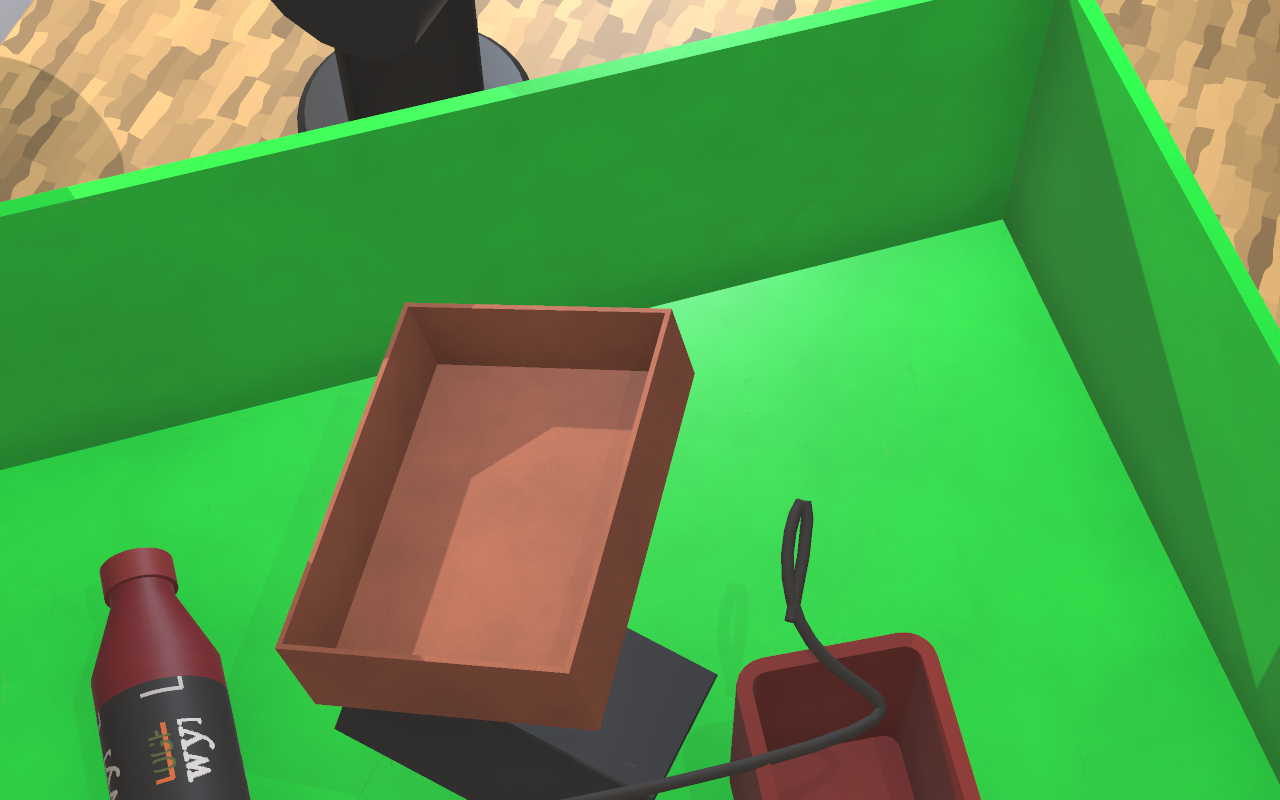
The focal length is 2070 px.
The nearer to the camera, of the tray at pixel [493, 514] and the spot at [667, 44], is the tray at pixel [493, 514].
The nearer to the camera, of the spot at [910, 198] and the spot at [106, 654], is the spot at [106, 654].
The nearer to the camera, of the spot at [676, 636] and the spot at [809, 745], is the spot at [809, 745].
